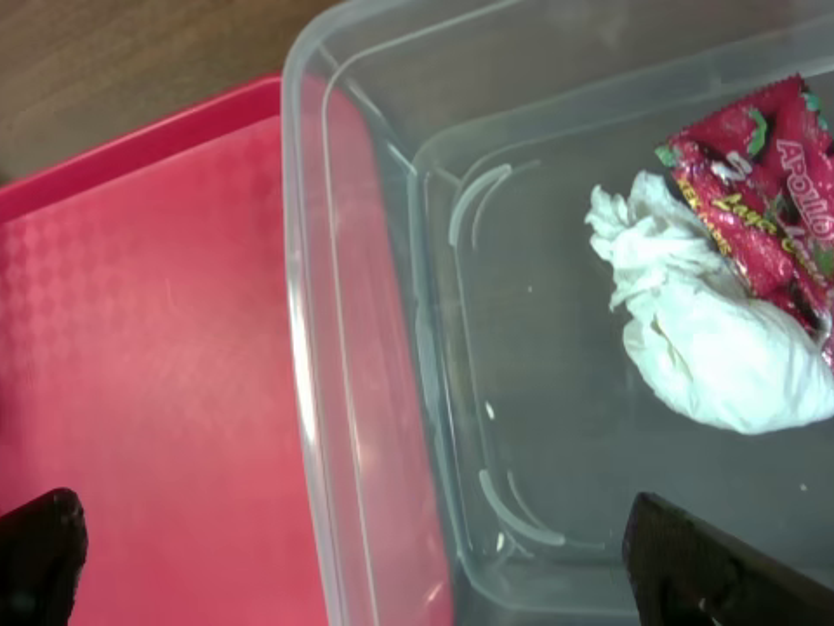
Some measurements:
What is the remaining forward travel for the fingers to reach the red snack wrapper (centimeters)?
9.5

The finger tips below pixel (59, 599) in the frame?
no

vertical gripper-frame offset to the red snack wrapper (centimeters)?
1.6 up

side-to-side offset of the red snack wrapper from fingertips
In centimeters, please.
14.4 right

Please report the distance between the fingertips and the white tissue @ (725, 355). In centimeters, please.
12.5

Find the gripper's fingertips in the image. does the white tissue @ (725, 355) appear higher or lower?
higher

